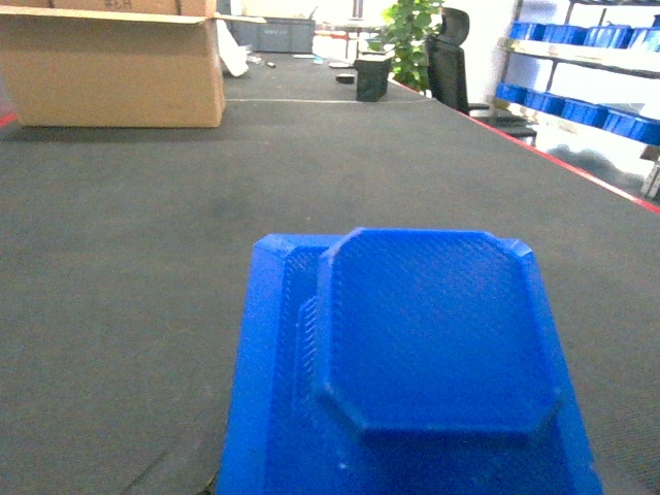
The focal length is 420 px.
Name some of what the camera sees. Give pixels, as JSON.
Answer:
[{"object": "bright-blue plastic block", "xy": [433, 362]}]

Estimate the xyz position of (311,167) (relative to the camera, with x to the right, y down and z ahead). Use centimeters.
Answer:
(-5.6, -18.2, 83.7)

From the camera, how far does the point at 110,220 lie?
602mm

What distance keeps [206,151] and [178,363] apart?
626 millimetres

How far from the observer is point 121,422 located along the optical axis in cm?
31.9

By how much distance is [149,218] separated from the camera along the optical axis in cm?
61.4

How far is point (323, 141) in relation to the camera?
99.1 cm

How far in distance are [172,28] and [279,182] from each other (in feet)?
1.539

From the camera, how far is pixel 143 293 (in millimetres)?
456

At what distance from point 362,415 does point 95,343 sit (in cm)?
40.0

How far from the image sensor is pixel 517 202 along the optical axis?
29.19 inches

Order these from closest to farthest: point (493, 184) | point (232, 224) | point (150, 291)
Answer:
point (150, 291) → point (232, 224) → point (493, 184)

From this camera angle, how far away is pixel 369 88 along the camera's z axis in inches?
55.80

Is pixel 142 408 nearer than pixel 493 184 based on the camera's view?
Yes

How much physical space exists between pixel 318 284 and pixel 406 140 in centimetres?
102.2

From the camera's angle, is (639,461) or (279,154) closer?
(639,461)

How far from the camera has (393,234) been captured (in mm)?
80

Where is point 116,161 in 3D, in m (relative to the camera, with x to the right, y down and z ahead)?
(-0.437, -0.189, 0.809)
